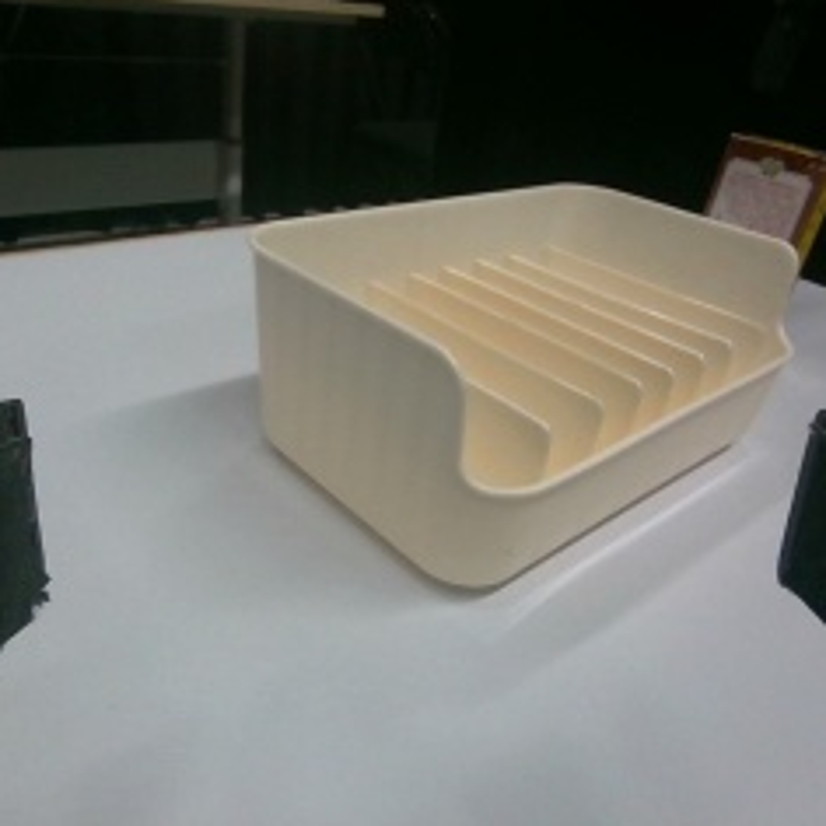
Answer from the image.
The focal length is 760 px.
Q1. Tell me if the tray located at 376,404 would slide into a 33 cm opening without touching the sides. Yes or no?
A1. yes

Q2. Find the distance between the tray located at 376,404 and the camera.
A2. Depth: 25.0 cm.

